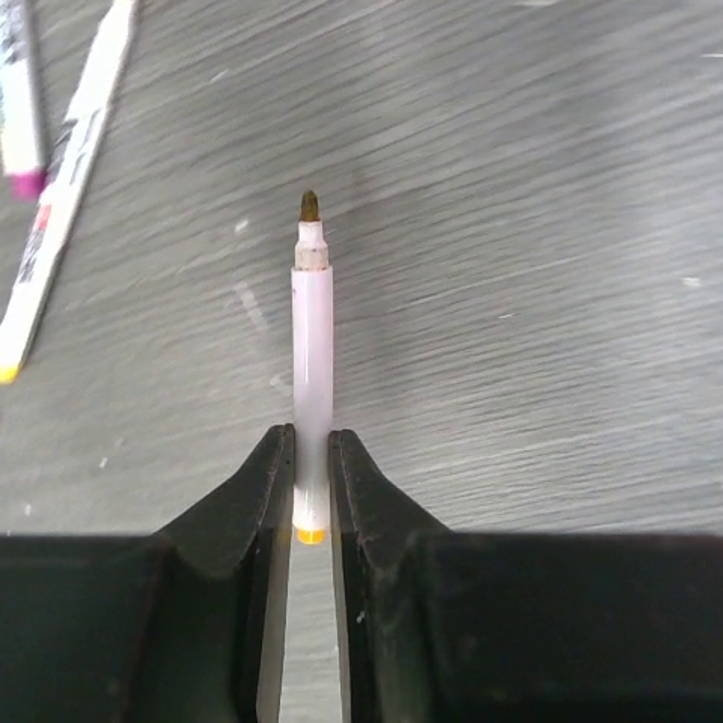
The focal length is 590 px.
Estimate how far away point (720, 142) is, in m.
0.143
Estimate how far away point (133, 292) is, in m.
0.191
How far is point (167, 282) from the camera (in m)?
0.188
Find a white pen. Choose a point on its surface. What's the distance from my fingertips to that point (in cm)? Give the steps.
Where the fingertips would meet: at (311, 439), depth ≈ 14.9 cm
White pen: at (76, 151), depth ≈ 17.2 cm
Ahead = object depth - fingertip depth = 17.2 - 14.9 = 2.3 cm
Right of the fingertips ≈ -6.9 cm
Down from the fingertips ≈ -8.1 cm
Straight-line distance = √(ahead² + right² + down²) = √(2.3² + (-6.9)² + (-8.1)²) = 10.9 cm
